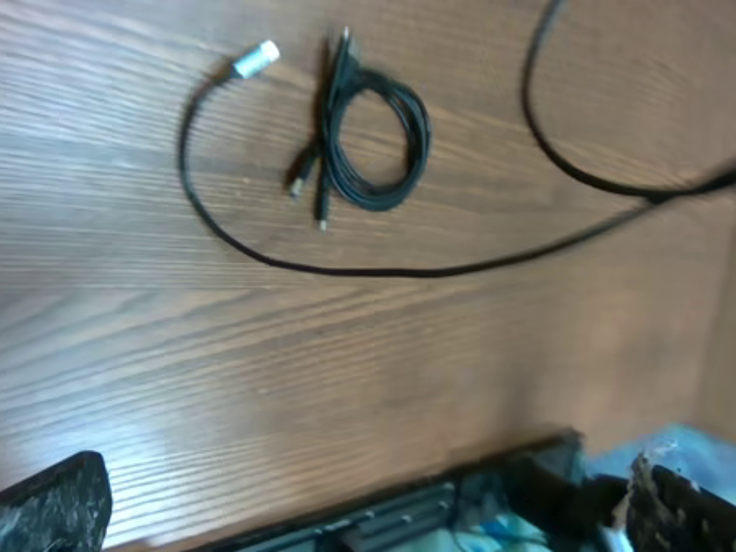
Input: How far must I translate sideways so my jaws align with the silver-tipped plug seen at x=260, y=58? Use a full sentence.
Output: The side-to-side move that centers the gripper on the silver-tipped plug seen at x=260, y=58 is 7.9 centimetres left.
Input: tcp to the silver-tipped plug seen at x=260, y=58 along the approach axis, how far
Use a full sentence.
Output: Along the tool axis, the silver-tipped plug seen at x=260, y=58 sits beyond the tool tip by 32.6 centimetres.
